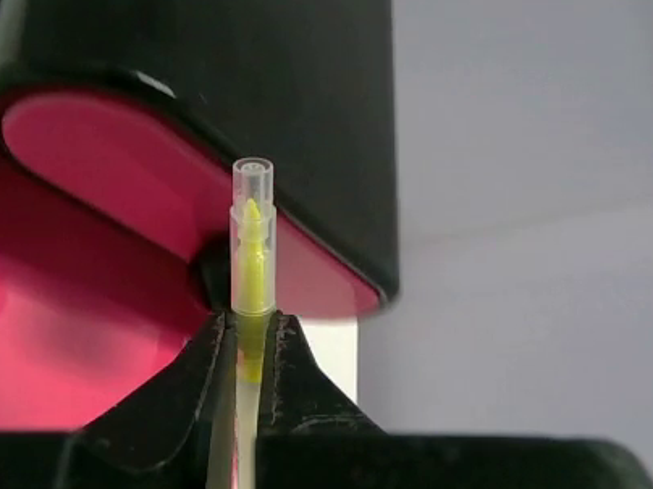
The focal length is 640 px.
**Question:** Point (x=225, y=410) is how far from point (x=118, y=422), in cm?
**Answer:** ~2.1cm

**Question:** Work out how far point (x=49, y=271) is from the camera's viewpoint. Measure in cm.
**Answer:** ~24.1cm

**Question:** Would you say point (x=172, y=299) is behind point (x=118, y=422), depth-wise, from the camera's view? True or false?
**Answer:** true

